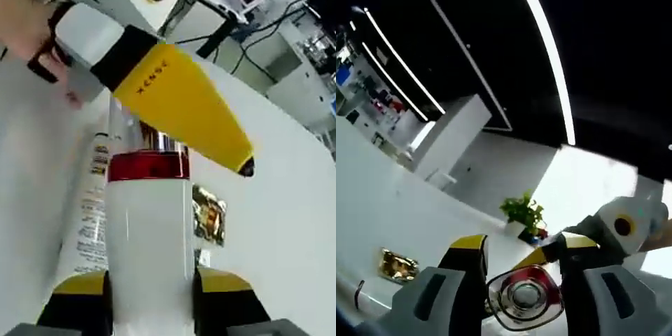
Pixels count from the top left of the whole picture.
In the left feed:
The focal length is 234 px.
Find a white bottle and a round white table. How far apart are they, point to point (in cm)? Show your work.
White bottle: pixel (151, 279), depth ≈ 8.4 cm
Round white table: pixel (289, 224), depth ≈ 37.0 cm
Difference in the image plane ≈ 25.8 cm
Depth difference = 37.0 − 8.4 = 28.6 cm
Total distance = √(difference in the image plane² + depth difference²) = √(25.8² + 28.6²) = 38.5 cm
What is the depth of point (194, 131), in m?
0.070
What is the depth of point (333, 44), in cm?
324.0
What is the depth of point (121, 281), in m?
0.085
